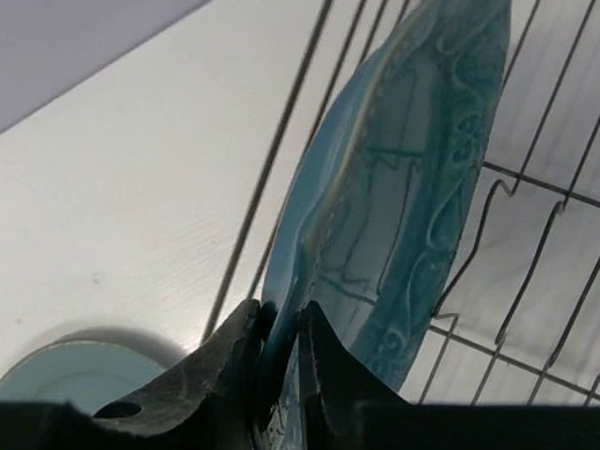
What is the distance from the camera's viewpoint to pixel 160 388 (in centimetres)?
8.4

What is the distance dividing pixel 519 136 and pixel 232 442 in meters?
0.31

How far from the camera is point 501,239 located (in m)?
0.35

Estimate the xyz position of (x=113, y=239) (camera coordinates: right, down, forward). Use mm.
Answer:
(-145, 11, 411)

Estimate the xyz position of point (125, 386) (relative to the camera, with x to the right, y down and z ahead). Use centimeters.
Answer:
(-13.2, 12.2, 39.6)

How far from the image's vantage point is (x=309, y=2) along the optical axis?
37.8 centimetres

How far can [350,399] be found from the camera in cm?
7.8

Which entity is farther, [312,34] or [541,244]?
[312,34]

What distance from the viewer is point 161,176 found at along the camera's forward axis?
0.40 metres

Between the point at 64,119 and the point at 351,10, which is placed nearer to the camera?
the point at 351,10

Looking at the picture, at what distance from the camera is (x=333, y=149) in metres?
0.15

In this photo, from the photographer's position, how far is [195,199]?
0.40 m

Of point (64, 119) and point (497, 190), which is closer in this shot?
point (497, 190)

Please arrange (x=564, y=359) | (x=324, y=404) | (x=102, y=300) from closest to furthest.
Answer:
(x=324, y=404) → (x=564, y=359) → (x=102, y=300)

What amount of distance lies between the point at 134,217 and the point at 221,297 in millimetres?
92

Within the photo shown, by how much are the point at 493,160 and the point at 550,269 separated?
7.9 cm

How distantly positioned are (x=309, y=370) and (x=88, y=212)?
0.37 meters

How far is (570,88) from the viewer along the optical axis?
0.34m

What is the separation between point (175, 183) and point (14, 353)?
19.9 cm

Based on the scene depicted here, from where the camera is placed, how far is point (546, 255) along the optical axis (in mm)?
340

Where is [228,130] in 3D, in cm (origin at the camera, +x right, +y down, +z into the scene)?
(-5.2, -6.8, 39.1)

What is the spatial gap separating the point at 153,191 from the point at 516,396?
29.5 centimetres

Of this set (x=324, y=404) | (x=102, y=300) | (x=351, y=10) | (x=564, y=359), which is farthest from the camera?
(x=102, y=300)
